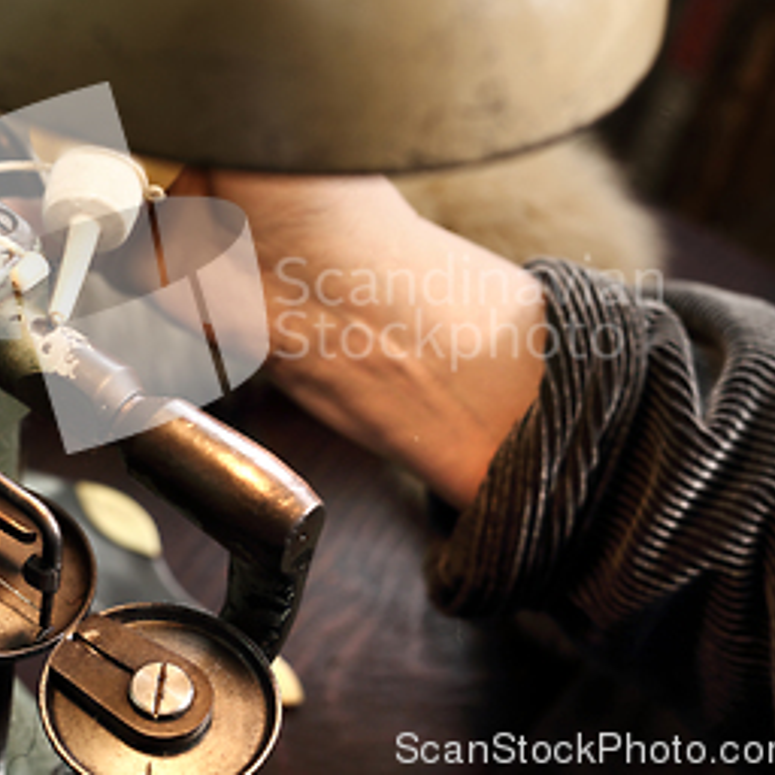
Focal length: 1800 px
What's the distance from my viewpoint to the white plastic knob at (89,213)? (in centimeters) Tell me briefly. 42.1 cm, roughly.
What's your best estimate of how long the white plastic knob at (89,213) is? (in centimeters) Tell me briefly. 4.2 cm or so.
I'd like the real length of the brass metal part at (116,676), please. (in centimeters) Tell me briefly. I'd put the brass metal part at (116,676) at 3.7 cm.
